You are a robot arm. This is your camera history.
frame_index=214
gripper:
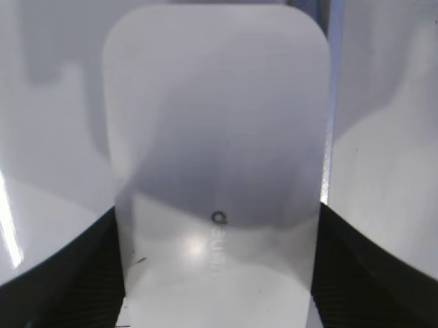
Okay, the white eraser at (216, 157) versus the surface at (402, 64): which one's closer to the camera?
The white eraser at (216, 157).
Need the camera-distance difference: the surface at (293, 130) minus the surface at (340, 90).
-4 cm.
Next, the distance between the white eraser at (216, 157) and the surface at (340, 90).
7 cm.
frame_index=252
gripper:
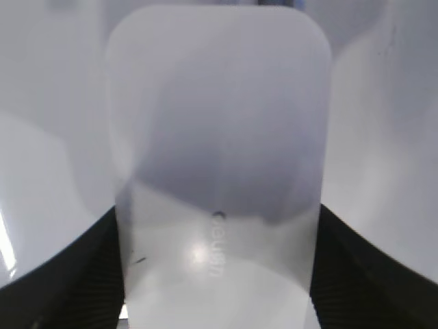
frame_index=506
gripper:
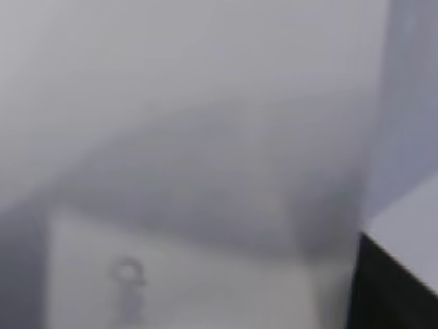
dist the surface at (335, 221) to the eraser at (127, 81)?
3 cm.
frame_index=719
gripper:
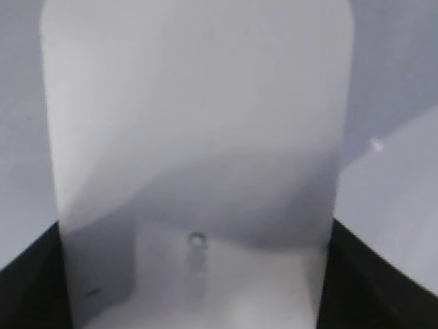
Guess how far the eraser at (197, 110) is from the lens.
9 cm.
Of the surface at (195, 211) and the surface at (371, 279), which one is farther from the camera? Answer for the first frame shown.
The surface at (195, 211).
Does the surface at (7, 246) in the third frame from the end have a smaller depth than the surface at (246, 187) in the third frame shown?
No.
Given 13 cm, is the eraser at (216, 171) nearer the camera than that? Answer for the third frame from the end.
Yes.
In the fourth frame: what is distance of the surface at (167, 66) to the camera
8 cm.
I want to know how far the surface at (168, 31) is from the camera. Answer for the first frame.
8 cm.
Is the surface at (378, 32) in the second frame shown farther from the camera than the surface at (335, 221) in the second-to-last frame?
Yes.
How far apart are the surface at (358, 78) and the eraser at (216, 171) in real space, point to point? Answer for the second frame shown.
11 cm.
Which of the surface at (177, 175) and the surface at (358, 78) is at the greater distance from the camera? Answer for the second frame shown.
The surface at (358, 78).
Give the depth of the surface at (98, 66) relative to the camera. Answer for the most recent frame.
8 cm.
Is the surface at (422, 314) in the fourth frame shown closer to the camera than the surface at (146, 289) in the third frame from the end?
Yes.
